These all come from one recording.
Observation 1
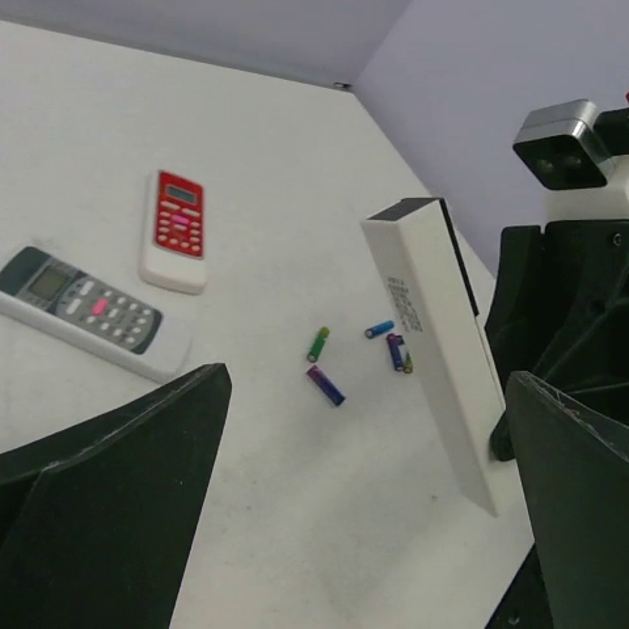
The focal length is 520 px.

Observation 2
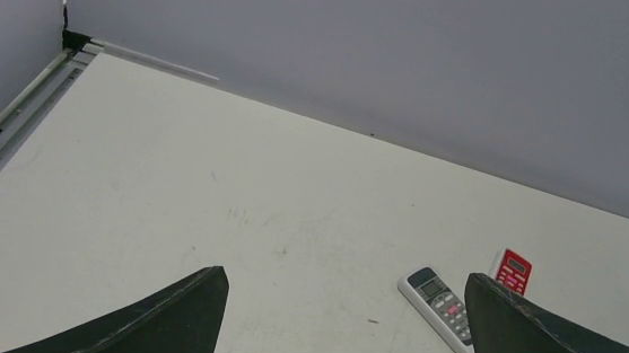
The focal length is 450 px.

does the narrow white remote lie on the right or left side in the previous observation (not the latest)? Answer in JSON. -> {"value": "left"}
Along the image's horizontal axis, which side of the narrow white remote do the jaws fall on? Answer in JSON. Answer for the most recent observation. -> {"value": "left"}
